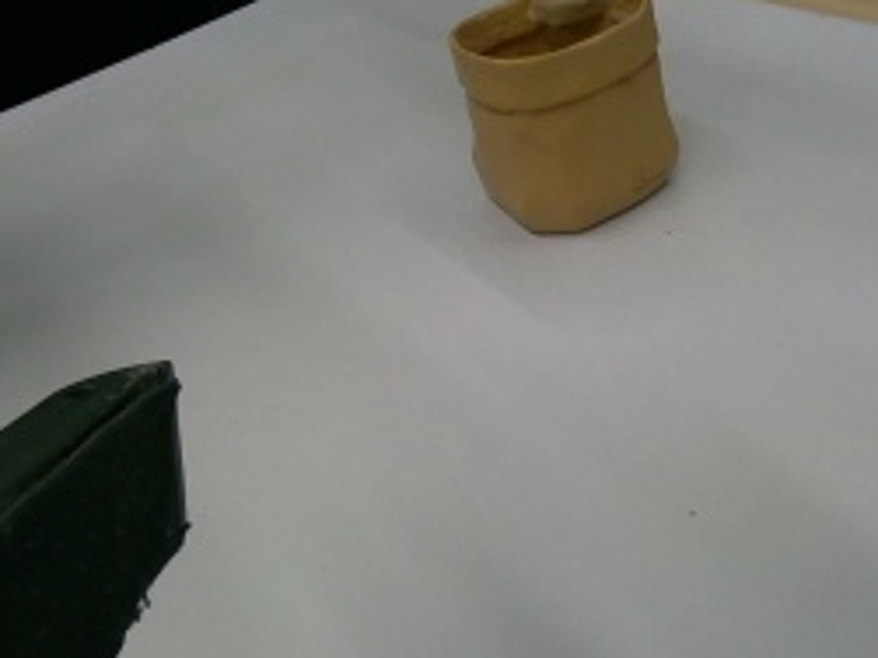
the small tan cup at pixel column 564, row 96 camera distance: 27.1 cm
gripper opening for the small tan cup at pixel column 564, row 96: 7.4 cm
